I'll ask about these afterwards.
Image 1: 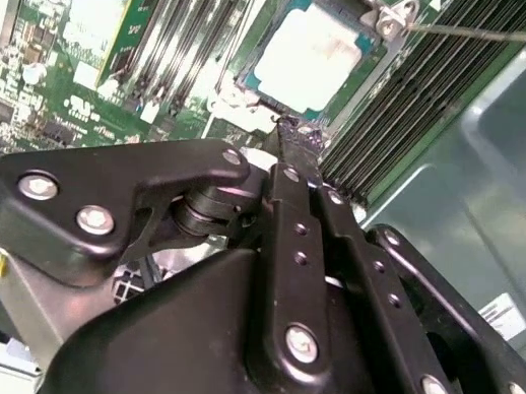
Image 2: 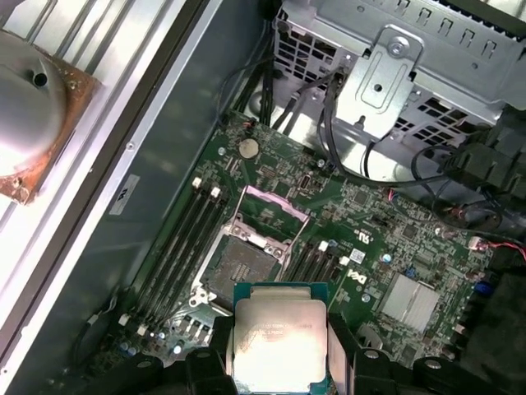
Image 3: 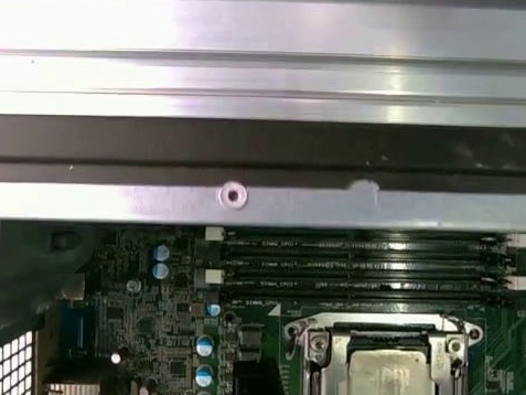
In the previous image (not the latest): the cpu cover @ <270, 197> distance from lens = 324 millimetres.
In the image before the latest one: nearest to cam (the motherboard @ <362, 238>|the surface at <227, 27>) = The surface at <227, 27>.
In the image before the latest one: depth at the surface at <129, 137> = 181 millimetres.
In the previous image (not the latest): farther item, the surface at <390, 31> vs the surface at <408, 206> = The surface at <408, 206>.
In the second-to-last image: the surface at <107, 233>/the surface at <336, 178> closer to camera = The surface at <107, 233>.
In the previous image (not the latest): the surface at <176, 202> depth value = 326 millimetres.
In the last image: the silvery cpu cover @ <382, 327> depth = 225 millimetres.
